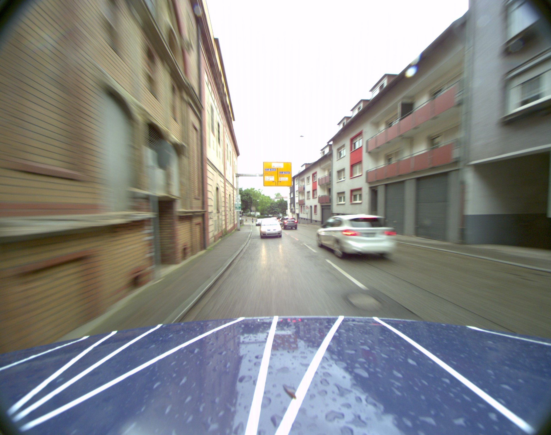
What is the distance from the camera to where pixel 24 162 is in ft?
6.67

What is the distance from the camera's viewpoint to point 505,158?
7.69 meters

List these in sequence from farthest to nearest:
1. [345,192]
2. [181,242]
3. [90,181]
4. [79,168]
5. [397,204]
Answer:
1. [345,192]
2. [397,204]
3. [181,242]
4. [90,181]
5. [79,168]

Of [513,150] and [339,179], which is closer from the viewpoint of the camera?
[513,150]

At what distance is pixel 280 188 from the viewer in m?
24.2

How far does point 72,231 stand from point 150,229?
193 centimetres

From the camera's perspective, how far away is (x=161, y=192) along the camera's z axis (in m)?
5.58

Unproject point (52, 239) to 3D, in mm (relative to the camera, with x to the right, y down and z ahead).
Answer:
(-2443, 217, 2108)

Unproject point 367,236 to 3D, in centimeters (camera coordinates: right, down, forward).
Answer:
(259, 48, 550)

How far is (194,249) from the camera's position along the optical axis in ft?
25.1

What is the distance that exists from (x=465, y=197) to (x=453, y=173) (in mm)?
1496

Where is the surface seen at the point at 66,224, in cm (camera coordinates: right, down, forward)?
(-266, 6, 246)

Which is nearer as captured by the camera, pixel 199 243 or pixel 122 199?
pixel 122 199

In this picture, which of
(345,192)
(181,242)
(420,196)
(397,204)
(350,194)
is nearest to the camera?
(181,242)

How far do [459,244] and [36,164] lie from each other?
46.7 feet

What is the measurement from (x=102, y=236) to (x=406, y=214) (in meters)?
15.6

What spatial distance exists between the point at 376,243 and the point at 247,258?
5016 mm

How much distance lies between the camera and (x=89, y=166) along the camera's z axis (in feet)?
9.16

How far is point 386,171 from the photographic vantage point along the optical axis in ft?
48.6

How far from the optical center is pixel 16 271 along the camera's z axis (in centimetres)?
193

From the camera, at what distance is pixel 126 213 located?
407 cm

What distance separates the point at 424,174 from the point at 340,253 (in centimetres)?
921

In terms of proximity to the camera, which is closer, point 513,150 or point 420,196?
point 513,150
